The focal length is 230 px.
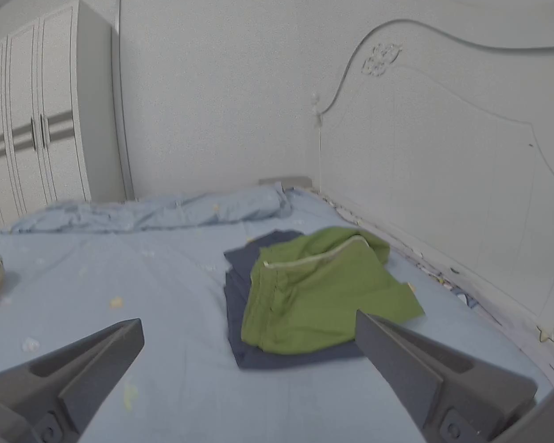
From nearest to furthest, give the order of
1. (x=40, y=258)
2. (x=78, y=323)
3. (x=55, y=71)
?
(x=78, y=323) → (x=40, y=258) → (x=55, y=71)

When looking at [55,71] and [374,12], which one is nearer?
[374,12]

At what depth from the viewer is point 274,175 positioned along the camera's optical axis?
192.0 centimetres

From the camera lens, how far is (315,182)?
1.435 metres

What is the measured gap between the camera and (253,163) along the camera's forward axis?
1.863 meters

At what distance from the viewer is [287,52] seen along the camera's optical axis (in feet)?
5.311

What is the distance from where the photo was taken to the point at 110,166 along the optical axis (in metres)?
1.506

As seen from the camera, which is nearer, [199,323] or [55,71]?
[199,323]

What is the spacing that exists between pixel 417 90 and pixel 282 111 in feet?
4.716

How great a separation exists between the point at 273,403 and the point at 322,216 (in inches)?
28.99

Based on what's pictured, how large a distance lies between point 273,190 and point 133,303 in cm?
78.5

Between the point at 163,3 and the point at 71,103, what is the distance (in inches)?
47.01

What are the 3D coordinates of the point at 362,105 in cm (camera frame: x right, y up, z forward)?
(32.2, 41.6, 76.4)

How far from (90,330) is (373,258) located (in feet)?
1.790

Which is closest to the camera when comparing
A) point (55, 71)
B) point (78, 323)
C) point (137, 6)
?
point (78, 323)

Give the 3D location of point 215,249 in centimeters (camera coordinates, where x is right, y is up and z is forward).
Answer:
(-18.1, -8.4, 66.1)

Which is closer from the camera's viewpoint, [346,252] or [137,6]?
[346,252]

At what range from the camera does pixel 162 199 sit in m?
1.007

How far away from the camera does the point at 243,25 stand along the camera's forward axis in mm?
1489

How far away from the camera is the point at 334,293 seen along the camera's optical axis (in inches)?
14.95

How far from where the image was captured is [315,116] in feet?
4.238

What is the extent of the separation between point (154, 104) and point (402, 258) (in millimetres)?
1984

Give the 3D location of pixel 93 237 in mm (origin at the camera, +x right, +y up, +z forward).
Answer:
(-710, -75, 721)
